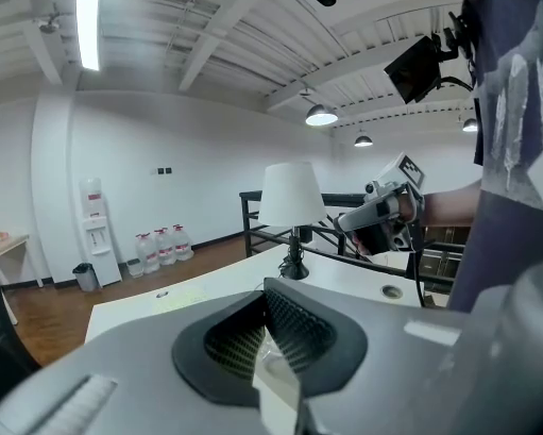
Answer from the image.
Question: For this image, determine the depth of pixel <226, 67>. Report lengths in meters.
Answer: 1.822 meters

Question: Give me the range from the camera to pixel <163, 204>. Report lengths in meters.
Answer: 2.083 meters

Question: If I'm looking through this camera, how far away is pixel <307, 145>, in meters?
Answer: 4.050 meters

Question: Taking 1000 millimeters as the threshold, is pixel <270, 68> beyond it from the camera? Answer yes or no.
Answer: yes

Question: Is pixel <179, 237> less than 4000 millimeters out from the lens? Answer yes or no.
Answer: yes

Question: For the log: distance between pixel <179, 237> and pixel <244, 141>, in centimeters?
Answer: 208.0 centimeters

